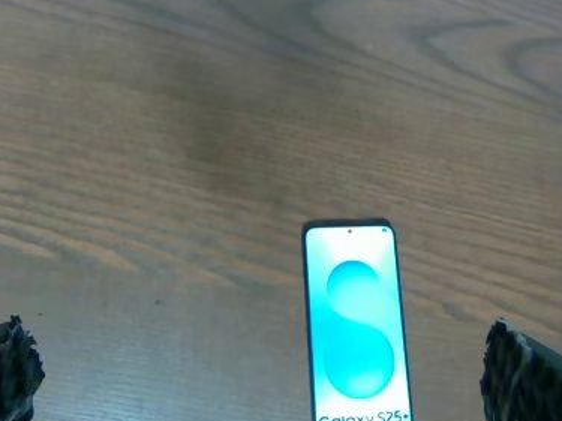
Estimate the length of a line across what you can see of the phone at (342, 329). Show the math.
True size: about 7.3 cm
Edge pixels: (309, 332), (403, 325)
Apparent size = sqrt((403 - 309)^2 + (332 - 325)^2) = 94 px
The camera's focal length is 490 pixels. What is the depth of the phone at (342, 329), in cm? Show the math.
Depth = focal length * true size / apparent size = 490 * 7.3 / 94 = 38.1 cm
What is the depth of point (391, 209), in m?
0.403
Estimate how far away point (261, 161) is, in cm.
39.6
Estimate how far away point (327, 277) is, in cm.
37.5
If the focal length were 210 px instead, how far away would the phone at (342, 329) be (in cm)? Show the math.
Depth = focal length * true size / apparent size = 210 * 7.3 / 94 = 16.3 cm
